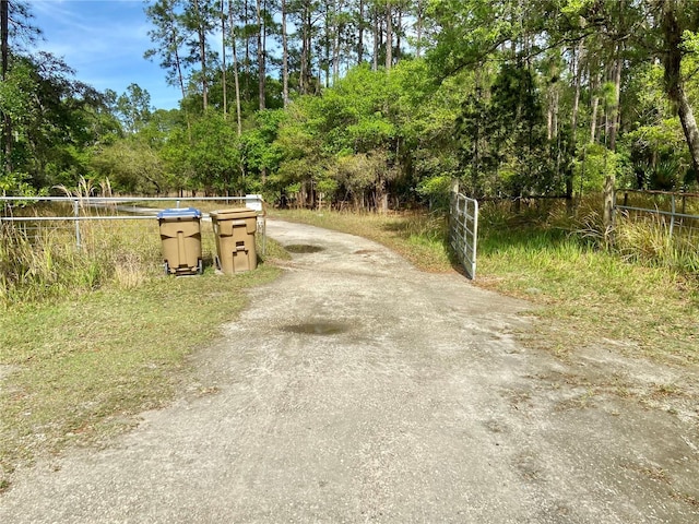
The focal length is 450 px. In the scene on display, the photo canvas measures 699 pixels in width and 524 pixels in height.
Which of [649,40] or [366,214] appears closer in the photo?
[649,40]

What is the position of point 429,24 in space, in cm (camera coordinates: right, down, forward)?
(214, -632, 1186)

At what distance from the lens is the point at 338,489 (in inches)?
101

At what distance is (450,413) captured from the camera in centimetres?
343

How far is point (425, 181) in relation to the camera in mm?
16547

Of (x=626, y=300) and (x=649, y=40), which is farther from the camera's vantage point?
(x=649, y=40)

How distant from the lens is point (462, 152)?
13602mm

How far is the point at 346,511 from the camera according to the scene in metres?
2.39

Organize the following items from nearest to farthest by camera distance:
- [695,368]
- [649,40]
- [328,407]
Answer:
[328,407] → [695,368] → [649,40]

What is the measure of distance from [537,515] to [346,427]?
1335 millimetres

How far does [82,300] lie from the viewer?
6.36m

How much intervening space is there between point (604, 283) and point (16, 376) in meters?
7.91

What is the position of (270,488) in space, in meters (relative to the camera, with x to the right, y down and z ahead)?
(-0.46, 1.31, 2.57)

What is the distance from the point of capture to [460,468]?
2760 millimetres

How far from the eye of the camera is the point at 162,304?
640cm

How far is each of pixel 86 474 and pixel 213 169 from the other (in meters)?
28.0

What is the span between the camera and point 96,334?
516 centimetres

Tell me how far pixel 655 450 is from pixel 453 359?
184cm

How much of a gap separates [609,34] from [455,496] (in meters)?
8.74

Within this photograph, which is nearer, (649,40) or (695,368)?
(695,368)

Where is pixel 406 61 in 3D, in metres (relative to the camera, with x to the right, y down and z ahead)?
(2.39, -8.36, 18.59)

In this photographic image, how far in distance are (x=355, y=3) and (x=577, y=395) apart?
122ft

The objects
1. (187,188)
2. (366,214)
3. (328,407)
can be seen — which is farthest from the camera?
(187,188)
